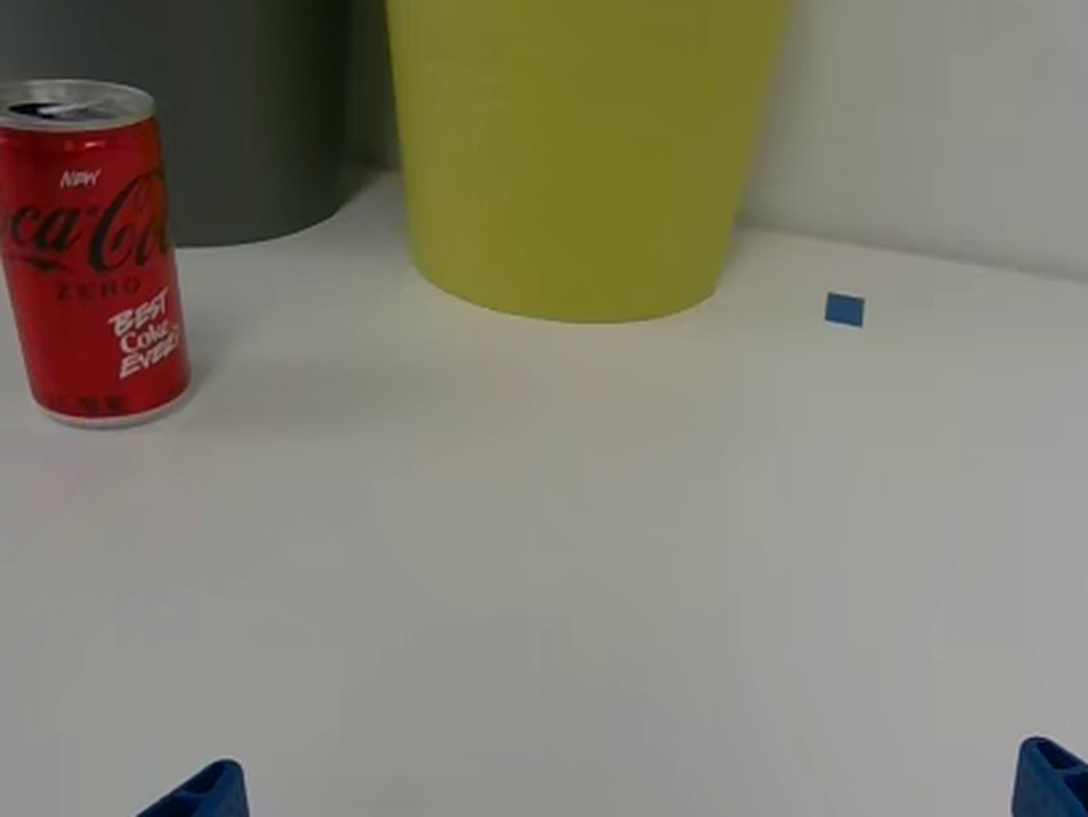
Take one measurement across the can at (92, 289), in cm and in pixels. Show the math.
Physical size ~ 11.2 cm
Edge pixels: (66, 81), (109, 423)
Size in the image = sqrt((109 - 66)**2 + (423 - 81)**2) = 345 px
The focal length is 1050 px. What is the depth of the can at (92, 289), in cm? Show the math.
Distance from the camera = focal length * physical size / size in the image = 1050 * 11.2 / 345 = 34.1 cm
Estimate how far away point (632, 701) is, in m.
0.274
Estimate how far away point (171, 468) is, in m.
0.340
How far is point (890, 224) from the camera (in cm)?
60.1
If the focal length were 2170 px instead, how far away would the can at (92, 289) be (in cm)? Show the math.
Distance from the camera = focal length * physical size / size in the image = 2170 * 11.2 / 345 = 70.4 cm
